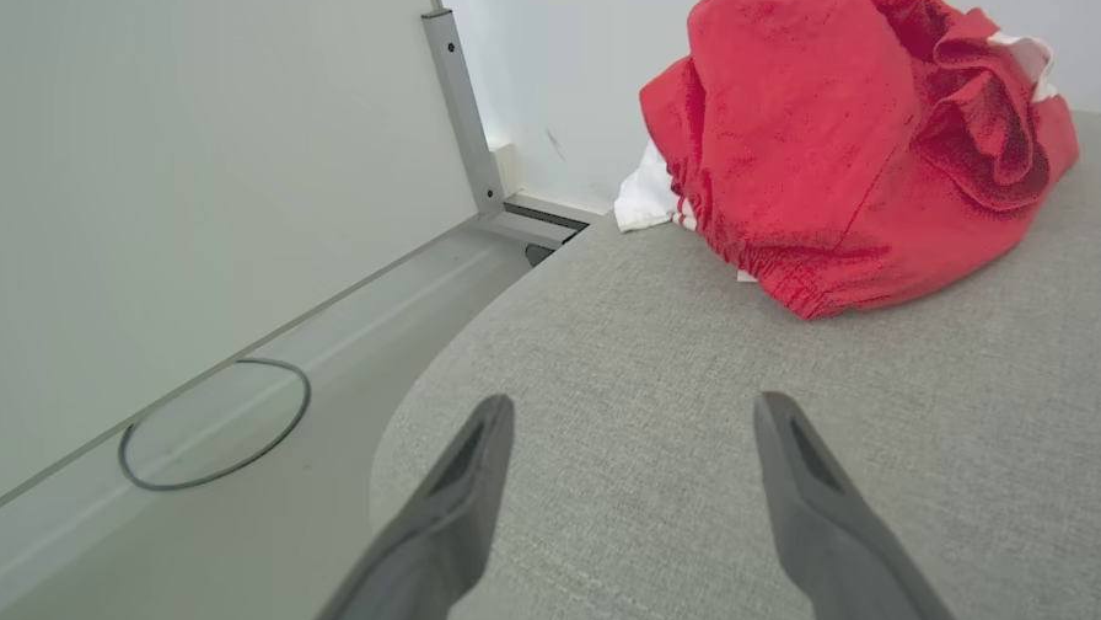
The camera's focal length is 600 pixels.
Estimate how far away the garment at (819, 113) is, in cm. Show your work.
True size ≈ 16.2 cm
Endpoints: (668, 164), (1036, 42)
Size in the image = √((1036 - 668)² + (164 - 42)²) = 388 px
Depth = focal length · true size / size in the image = 600 · 16.2 / 388 = 25.1 cm
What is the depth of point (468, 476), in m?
0.09
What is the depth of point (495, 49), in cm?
95.2
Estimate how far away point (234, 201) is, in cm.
70.2
